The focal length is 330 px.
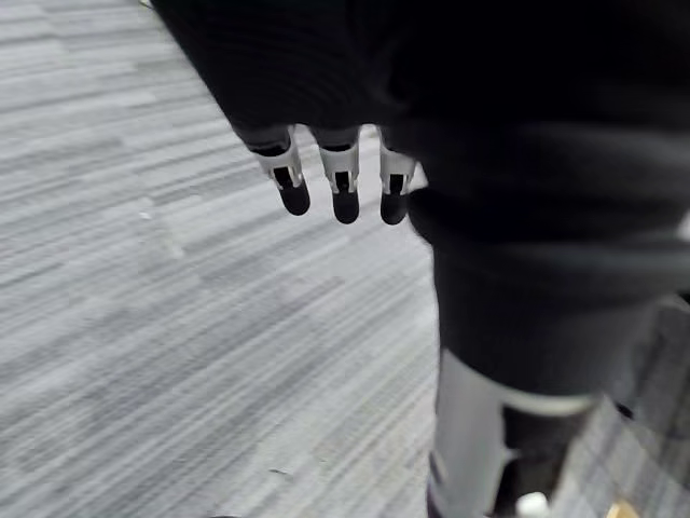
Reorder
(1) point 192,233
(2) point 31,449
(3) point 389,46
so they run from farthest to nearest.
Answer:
(1) point 192,233 → (2) point 31,449 → (3) point 389,46

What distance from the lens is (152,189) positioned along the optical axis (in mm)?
506

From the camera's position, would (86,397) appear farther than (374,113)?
Yes

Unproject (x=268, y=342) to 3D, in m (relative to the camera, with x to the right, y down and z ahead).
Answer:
(-0.119, 0.103, 0.456)

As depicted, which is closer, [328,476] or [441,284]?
[441,284]

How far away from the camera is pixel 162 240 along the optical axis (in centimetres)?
47.4

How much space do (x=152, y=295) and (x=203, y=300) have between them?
0.205 feet

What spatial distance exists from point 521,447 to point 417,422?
1.462 feet

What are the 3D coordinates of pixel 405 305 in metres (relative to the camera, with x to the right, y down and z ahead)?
(0.087, 0.062, 0.550)

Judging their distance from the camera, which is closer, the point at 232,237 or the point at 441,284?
the point at 441,284

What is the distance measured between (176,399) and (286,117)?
425mm

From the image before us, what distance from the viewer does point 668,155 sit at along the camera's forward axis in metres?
0.049

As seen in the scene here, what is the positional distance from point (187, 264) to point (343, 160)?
400 mm

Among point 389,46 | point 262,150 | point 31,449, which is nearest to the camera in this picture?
point 389,46

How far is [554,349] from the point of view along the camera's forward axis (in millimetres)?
63

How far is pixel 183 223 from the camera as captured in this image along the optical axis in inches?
19.52

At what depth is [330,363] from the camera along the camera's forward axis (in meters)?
0.470

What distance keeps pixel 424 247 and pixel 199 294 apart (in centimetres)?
39.2

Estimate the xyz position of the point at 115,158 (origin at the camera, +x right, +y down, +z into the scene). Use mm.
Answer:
(-371, -173, 510)

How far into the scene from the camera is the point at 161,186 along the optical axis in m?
0.513

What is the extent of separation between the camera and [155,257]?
461mm

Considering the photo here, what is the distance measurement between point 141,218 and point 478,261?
540mm

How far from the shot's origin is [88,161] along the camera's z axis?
0.494 metres
